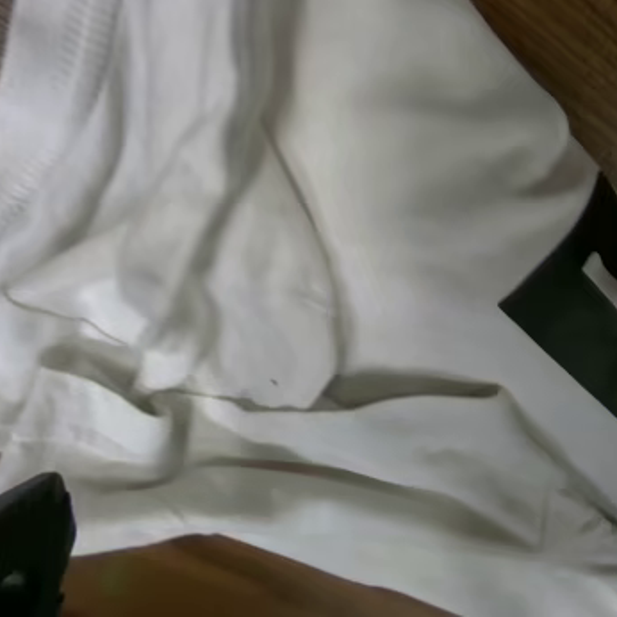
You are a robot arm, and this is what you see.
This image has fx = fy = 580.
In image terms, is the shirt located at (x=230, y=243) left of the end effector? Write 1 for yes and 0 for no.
1
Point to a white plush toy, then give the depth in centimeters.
Can't see any white plush toy
